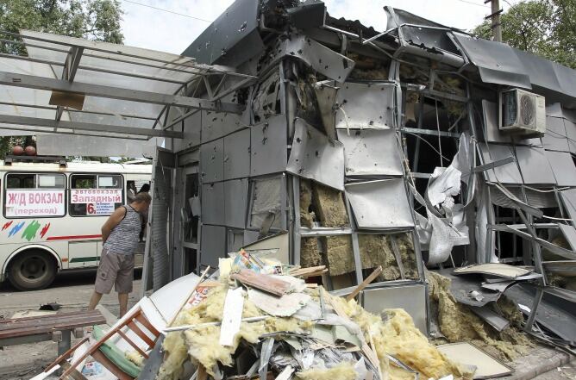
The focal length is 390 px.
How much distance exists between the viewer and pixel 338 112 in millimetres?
4355

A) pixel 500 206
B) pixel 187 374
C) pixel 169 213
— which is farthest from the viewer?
pixel 169 213

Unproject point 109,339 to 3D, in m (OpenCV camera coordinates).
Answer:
(-1.43, 1.19, 3.11)

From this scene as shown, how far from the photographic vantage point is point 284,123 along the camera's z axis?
401 centimetres

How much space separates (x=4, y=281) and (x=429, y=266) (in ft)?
31.2

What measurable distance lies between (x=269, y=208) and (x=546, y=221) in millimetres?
4602

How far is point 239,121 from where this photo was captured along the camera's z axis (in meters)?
4.96

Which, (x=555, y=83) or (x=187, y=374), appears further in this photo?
(x=555, y=83)

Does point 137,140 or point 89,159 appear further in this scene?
point 89,159

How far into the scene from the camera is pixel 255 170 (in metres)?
4.49

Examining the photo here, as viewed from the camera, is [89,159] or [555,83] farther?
[89,159]

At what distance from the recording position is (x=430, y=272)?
480 centimetres

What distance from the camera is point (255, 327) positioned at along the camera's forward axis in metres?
2.47

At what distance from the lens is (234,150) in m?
5.06

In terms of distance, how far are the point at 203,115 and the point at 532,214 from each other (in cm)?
476

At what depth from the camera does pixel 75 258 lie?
29.1 feet

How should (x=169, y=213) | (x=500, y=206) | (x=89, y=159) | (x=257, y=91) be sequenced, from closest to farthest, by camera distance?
(x=257, y=91) → (x=500, y=206) → (x=169, y=213) → (x=89, y=159)

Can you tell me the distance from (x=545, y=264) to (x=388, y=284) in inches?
98.0

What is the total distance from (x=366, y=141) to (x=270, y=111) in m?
1.14

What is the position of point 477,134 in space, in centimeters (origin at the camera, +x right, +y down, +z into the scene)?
(274, -80, 564)

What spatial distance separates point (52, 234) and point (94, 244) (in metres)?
0.88

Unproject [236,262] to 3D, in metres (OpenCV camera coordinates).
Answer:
(-0.45, 0.64, 3.45)

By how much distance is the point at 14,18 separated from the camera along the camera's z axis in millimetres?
10766
